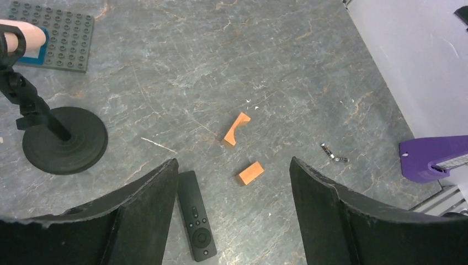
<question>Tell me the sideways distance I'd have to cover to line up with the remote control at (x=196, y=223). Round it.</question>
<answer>7 cm to the left</answer>
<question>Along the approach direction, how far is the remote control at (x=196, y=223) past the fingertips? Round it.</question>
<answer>roughly 6 cm</answer>
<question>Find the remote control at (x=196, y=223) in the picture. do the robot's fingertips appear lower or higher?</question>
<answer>higher</answer>
